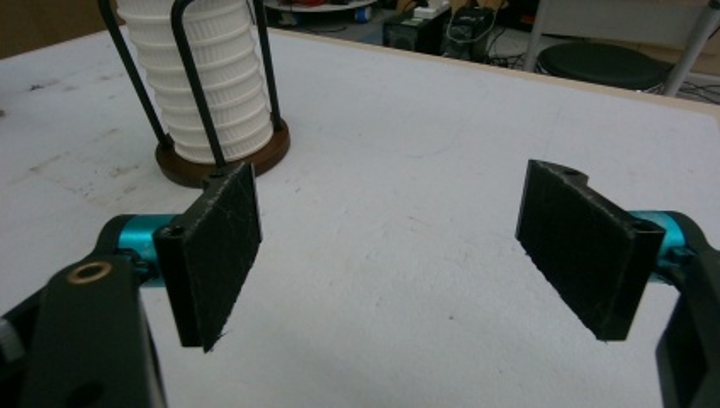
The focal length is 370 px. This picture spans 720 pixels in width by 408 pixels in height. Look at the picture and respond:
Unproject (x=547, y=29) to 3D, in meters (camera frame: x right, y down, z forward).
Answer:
(0.853, -0.790, 1.653)

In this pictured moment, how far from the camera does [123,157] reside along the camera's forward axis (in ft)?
1.000

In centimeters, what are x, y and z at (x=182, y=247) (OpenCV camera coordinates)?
(-3.3, 0.8, 6.9)

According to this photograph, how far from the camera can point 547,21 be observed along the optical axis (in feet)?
5.361

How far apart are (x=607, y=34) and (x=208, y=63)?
186.8cm

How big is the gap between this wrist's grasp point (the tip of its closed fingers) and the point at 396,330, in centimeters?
8.8

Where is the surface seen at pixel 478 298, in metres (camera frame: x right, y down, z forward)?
(0.063, 0.050, 0.194)

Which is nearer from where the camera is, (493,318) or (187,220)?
(187,220)

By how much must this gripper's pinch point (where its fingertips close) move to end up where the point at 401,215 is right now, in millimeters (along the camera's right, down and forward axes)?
(19, -1, 131)

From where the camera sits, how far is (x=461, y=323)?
0.183 meters

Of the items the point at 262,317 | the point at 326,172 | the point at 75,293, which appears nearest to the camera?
the point at 75,293

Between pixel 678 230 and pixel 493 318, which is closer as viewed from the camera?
pixel 678 230

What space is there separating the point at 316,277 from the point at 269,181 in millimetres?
100

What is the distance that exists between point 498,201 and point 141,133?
31.2cm

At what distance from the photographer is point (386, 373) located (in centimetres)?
16.6

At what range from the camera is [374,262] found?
0.214 meters

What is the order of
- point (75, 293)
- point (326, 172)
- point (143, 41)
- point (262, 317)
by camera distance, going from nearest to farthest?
point (75, 293), point (262, 317), point (143, 41), point (326, 172)

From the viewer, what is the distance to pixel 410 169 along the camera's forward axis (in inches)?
11.11

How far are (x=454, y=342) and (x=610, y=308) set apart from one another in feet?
0.364

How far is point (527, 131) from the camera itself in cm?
31.9

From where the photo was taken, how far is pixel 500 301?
192 mm

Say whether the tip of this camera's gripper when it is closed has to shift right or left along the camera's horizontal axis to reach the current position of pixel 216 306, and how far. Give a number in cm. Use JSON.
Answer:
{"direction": "left", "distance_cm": 4.0}

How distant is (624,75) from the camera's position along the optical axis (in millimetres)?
905

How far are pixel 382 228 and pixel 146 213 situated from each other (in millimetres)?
162

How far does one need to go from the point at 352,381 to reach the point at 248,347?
5.3cm

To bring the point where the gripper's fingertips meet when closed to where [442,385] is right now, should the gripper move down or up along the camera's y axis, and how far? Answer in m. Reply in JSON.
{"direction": "down", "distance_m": 0.071}

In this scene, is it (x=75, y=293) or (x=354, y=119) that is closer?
(x=75, y=293)
